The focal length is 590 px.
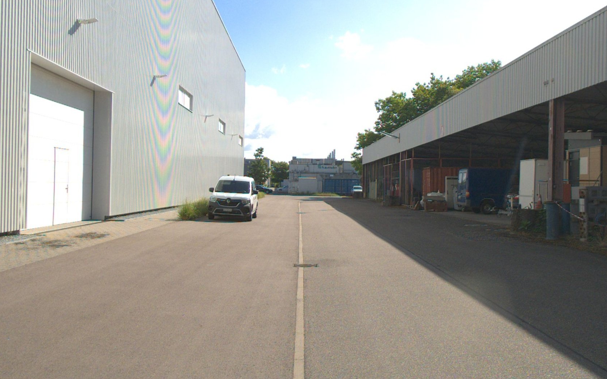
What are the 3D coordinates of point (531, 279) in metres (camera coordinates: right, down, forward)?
(3.63, 1.37, 9.31)

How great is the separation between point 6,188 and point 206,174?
2851 centimetres

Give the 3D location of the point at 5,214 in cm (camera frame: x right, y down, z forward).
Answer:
(-686, 55, 1357)

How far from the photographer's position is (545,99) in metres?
17.9

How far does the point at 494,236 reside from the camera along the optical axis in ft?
55.2

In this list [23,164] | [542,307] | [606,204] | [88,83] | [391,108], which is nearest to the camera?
[542,307]

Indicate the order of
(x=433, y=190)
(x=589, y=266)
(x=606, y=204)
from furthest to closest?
(x=433, y=190), (x=606, y=204), (x=589, y=266)

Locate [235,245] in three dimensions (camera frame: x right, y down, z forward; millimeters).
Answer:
(-1756, 1366, 15016)

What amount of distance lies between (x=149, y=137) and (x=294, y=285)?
18.5 metres

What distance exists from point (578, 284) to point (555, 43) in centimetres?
1052

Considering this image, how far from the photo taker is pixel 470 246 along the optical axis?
564 inches

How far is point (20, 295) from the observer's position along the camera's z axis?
7607 mm

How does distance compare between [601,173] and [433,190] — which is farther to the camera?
[433,190]

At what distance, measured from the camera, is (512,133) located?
131ft

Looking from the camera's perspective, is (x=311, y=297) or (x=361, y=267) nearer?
(x=311, y=297)

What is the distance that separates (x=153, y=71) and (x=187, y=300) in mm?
20663

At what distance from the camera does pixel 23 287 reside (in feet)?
26.8

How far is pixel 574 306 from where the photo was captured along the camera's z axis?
24.0 ft

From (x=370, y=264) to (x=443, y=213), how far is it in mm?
19685

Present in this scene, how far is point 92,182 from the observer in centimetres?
2097

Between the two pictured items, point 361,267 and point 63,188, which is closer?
point 361,267

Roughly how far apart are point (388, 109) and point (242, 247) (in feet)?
213

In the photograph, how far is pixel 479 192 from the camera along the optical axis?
3000 cm
